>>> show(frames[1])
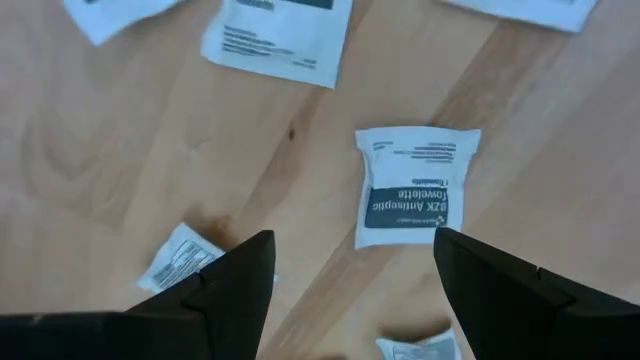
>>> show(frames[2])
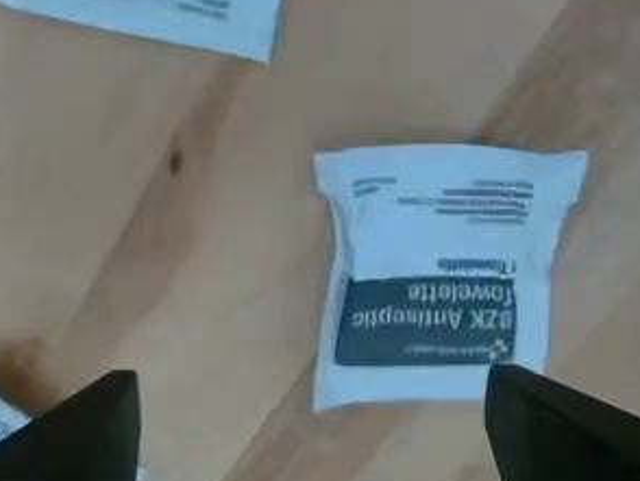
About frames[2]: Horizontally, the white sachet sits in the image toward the right.
